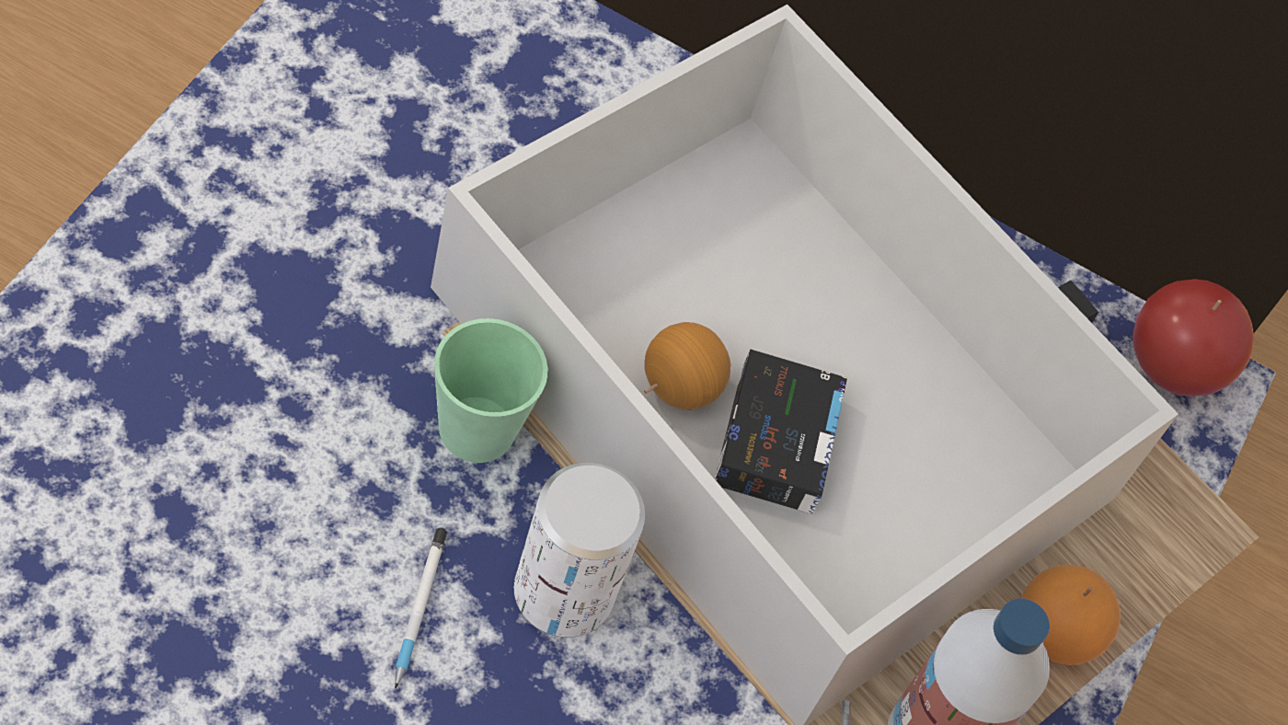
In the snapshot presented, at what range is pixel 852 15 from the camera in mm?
1972

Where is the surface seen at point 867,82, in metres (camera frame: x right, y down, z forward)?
(0.200, -0.251, 2.025)

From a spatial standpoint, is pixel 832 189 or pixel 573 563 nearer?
pixel 573 563

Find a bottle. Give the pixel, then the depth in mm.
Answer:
(981,670), 1330 mm

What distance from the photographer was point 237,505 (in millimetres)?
1461

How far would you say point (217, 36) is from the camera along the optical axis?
7.948 feet

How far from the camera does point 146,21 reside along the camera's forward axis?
2.416m

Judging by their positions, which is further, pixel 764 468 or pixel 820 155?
pixel 820 155

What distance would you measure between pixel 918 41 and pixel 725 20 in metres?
0.196

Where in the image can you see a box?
(781, 431)

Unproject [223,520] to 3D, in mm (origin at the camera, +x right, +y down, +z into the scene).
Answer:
(-271, 102, 1453)

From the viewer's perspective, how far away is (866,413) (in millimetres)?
1576

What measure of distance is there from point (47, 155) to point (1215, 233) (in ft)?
3.820

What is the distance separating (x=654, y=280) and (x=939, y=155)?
53.3cm

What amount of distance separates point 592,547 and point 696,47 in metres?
0.857

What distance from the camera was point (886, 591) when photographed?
1.507 meters

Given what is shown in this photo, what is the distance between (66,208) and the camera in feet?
7.475

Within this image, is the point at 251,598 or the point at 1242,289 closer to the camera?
the point at 251,598

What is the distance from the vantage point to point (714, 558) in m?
1.424
